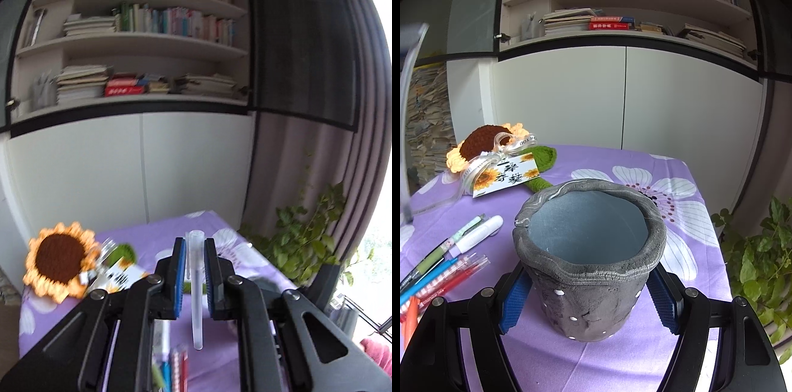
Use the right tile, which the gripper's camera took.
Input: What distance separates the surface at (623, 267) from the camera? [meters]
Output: Roughly 0.067 m from the viewpoint.
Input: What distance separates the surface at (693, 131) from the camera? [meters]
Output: Roughly 0.555 m from the viewpoint.
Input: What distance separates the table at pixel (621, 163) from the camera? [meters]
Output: Roughly 0.378 m from the viewpoint.
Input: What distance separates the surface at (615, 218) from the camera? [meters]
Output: Roughly 0.106 m from the viewpoint.
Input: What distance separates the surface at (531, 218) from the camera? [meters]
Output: Roughly 0.090 m from the viewpoint.
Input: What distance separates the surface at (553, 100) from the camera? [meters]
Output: Roughly 0.592 m from the viewpoint.
